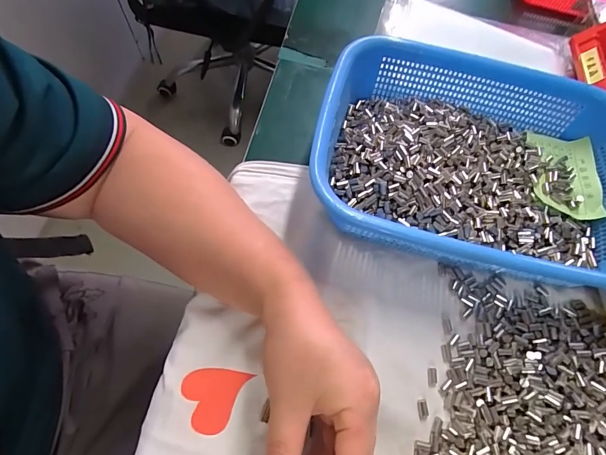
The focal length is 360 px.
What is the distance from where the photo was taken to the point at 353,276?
0.305m

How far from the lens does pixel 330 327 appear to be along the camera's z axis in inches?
9.09

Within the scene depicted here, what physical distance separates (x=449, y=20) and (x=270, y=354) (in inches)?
17.04

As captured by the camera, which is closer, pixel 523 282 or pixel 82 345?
pixel 523 282

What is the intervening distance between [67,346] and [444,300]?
1.207ft

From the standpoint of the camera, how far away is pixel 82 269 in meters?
0.473

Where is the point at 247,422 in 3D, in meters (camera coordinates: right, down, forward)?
(-0.037, 0.135, 0.263)

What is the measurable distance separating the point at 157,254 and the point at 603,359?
0.360 m

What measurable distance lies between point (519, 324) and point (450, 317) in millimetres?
57

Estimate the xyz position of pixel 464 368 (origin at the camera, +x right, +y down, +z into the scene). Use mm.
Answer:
(128, 110, 281)

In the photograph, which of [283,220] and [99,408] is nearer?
[283,220]

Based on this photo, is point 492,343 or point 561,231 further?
point 561,231

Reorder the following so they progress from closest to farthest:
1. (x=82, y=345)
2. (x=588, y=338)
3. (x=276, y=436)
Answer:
(x=276, y=436) → (x=588, y=338) → (x=82, y=345)

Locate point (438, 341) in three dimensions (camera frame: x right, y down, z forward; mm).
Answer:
(111, 92, 291)

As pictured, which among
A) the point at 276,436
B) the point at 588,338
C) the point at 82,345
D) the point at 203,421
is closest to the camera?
the point at 276,436

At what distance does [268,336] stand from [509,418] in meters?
0.186

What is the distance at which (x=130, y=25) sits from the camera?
124.1 centimetres

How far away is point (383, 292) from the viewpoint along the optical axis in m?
0.303

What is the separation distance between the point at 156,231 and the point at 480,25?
44.7cm

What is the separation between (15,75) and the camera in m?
0.206

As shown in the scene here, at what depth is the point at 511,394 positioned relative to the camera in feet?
0.870

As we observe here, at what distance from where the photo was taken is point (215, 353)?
27.9 centimetres

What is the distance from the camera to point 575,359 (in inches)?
10.74
